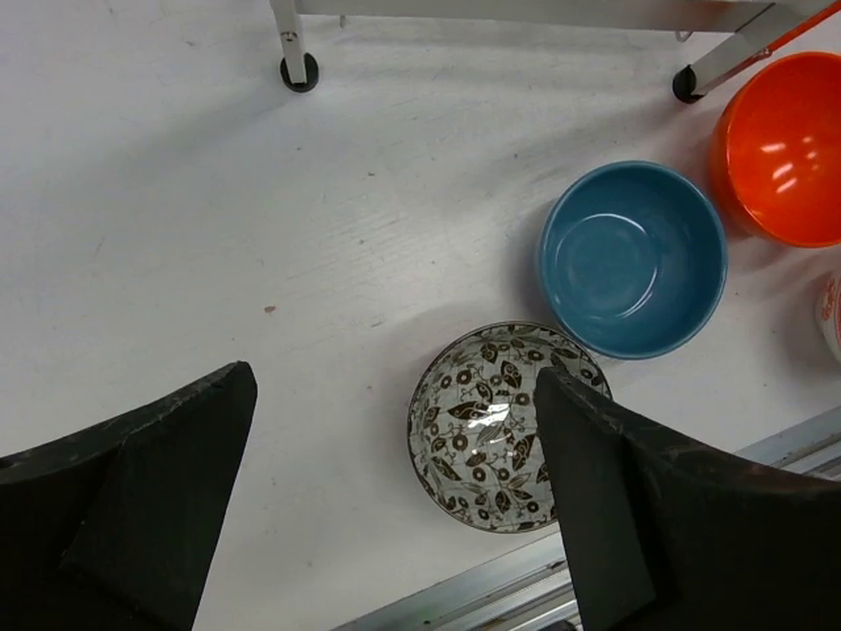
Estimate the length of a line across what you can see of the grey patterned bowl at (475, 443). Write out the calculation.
True size ~ 11.6 cm
Opposite edges: (456, 518), (543, 326)
Size in the image = sqrt((543 - 456)**2 + (518 - 326)**2) = 211 px
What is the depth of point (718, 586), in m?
0.063
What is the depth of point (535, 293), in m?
0.340
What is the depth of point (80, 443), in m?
0.088
